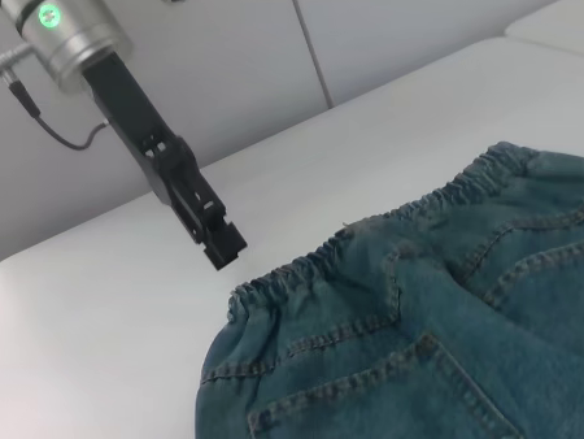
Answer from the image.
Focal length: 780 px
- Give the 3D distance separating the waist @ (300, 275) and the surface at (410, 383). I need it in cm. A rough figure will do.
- 15cm.
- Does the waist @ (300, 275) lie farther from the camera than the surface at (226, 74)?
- No.
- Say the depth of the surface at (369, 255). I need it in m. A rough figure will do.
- 0.52m.
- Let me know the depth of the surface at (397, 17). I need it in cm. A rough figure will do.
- 87cm.
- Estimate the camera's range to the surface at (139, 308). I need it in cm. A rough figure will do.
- 62cm.
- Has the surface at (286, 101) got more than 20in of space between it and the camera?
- Yes.
